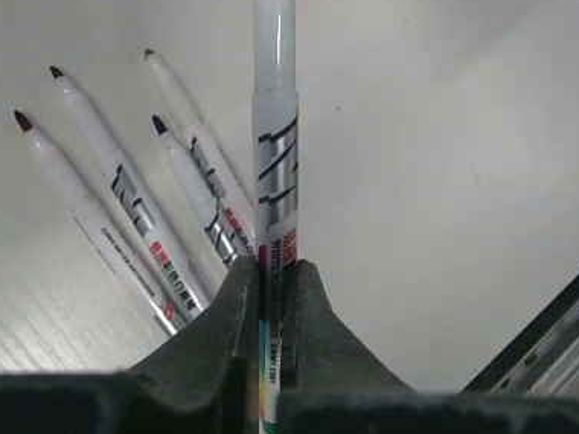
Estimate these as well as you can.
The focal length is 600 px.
Q1. Where along the depth axis is pixel x=316, y=6, counting from the camera?
A1. 0.234 metres

Q2. Any idea how far pixel x=413, y=337 is from pixel x=9, y=259?
A2. 0.181 metres

Q3. Check which of pixel x=35, y=105 and pixel x=526, y=410 is farther from the camera.
A3. pixel x=35, y=105

Q4. Next: pixel x=413, y=337 or pixel x=49, y=416, which is closer to the camera?
A4. pixel x=49, y=416

Q5. What's the depth to pixel x=151, y=104?
A5. 0.209 metres

Q6. How far do you reckon pixel x=526, y=410 is from pixel x=151, y=104?
A6. 0.193 metres

Q7. What's the z-distance of pixel x=9, y=259 from the camera?
A7. 0.195 metres

